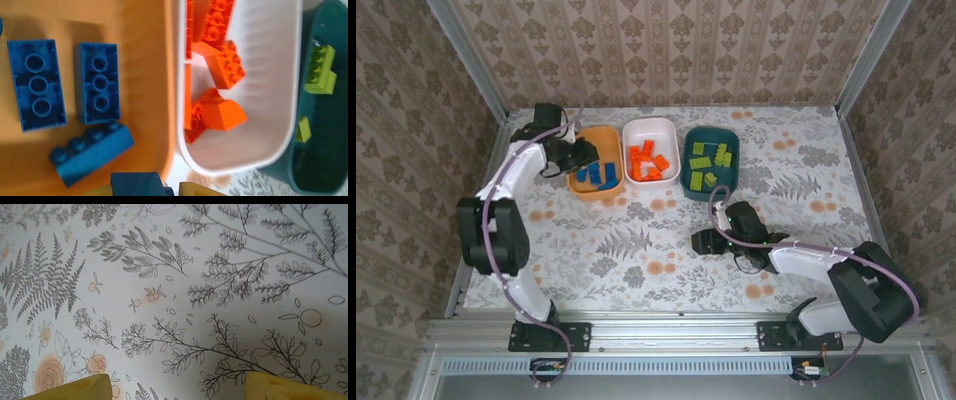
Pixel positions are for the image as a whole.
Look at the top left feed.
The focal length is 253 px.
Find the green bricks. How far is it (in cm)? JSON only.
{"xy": [319, 69], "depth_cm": 36.2}
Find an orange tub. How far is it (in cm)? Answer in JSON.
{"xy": [95, 1], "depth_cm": 21.8}
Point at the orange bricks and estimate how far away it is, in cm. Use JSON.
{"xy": [218, 10], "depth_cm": 25.1}
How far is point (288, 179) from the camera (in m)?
0.28
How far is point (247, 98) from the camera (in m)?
0.32
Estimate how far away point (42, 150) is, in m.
0.20
